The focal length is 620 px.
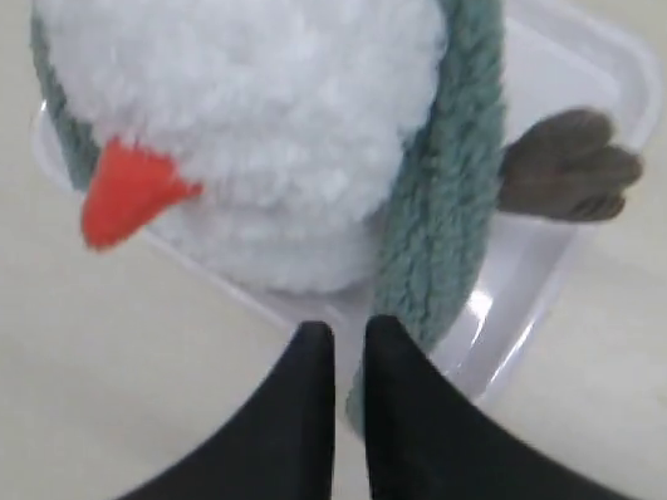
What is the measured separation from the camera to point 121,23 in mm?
128

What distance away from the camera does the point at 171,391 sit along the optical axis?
11.81 inches

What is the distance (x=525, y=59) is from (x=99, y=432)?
0.27 meters

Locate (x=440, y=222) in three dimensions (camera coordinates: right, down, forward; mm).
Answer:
(29, -7, 167)

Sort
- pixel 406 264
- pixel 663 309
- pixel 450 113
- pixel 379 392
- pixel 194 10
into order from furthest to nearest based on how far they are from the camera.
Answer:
pixel 663 309, pixel 406 264, pixel 450 113, pixel 194 10, pixel 379 392

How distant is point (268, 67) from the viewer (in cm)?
13.0

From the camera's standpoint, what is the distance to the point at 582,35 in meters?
0.29

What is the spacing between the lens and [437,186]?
161mm

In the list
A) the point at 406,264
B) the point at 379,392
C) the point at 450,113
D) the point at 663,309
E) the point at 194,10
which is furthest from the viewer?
the point at 663,309

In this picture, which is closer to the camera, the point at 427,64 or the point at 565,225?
the point at 427,64

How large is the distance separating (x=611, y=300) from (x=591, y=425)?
56 millimetres

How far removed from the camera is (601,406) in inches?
11.11

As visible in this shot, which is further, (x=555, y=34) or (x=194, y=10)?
(x=555, y=34)

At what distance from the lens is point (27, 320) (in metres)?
0.31

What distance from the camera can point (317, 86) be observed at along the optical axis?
13.3cm

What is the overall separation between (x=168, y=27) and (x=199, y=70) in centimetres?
1.0

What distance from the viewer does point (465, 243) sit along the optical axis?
17.2 cm

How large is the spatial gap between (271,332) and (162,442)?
0.07 metres

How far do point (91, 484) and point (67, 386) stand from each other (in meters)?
0.05

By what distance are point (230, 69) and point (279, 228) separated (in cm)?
5.2

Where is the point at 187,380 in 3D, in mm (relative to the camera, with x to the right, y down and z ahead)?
(-70, 62, 300)

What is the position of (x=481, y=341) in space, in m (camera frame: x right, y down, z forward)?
(0.068, 0.042, 0.288)

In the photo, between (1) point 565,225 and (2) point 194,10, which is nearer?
(2) point 194,10
